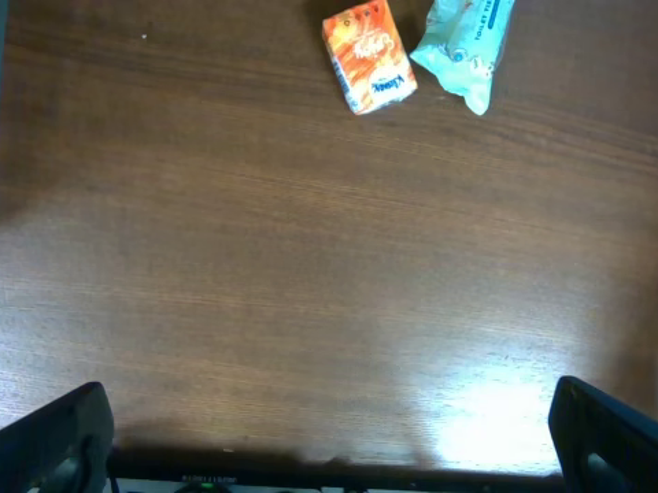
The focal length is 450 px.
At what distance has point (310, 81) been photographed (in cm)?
36.7

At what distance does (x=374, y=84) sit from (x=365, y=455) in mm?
330

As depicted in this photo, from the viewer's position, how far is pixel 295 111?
0.368m

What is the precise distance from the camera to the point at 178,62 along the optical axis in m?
0.351

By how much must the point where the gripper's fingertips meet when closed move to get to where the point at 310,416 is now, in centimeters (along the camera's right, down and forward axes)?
(-1.7, 12.1, 30.7)

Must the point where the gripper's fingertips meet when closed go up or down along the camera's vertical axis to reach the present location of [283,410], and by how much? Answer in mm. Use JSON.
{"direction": "down", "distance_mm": 113}

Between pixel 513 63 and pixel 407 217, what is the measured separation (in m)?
0.165

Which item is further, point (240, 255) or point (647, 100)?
point (647, 100)

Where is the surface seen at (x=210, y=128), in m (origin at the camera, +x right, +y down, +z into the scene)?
(-0.096, -0.096, 0.360)

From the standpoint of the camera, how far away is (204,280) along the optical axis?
0.374 m

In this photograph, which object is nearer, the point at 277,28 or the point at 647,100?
the point at 277,28

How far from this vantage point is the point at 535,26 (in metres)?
0.387

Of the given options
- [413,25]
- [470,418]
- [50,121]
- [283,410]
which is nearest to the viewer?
[50,121]

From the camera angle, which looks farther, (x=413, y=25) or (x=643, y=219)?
(x=643, y=219)

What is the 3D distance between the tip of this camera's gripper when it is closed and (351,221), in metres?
0.297

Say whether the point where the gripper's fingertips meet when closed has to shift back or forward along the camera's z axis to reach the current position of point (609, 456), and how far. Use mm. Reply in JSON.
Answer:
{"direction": "back", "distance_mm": 21}

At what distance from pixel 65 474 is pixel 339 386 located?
0.335 meters

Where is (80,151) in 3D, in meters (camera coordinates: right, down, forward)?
(-0.195, -0.075, 0.349)

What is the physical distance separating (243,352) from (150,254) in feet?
0.375

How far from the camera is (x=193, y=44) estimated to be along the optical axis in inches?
13.82

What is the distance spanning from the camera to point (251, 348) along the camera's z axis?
0.387m

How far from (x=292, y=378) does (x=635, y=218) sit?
36.1 cm

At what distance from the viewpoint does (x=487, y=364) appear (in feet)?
1.381

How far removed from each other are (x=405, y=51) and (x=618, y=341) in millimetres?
351

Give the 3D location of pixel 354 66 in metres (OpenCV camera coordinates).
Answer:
(0.020, -0.140, 0.346)

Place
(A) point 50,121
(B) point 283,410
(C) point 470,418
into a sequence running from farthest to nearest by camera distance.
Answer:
(C) point 470,418 → (B) point 283,410 → (A) point 50,121

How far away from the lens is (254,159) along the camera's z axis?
1.207 ft
